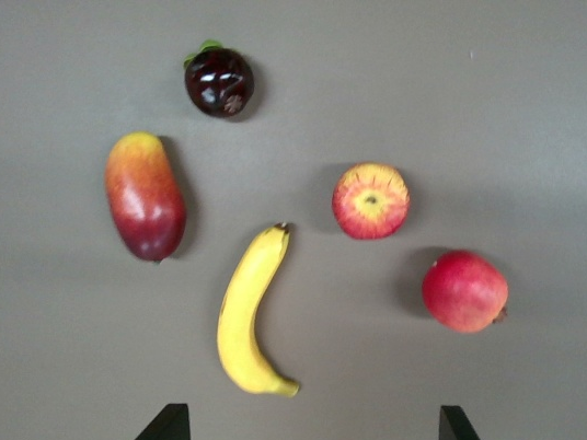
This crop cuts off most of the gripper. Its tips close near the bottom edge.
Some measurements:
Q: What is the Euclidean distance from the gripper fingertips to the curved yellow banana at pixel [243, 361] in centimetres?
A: 29.0 centimetres
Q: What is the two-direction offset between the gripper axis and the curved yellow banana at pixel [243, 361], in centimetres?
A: 9.0 centimetres to the left / 5.9 centimetres down
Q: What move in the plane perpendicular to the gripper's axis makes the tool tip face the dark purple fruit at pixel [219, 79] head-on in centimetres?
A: 9.4 centimetres to the left / 20.5 centimetres up
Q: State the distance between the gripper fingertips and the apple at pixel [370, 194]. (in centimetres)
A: 24.1 centimetres
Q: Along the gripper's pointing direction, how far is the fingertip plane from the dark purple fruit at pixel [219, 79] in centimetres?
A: 21.5 centimetres
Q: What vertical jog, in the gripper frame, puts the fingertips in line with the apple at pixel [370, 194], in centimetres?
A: 10.7 centimetres up
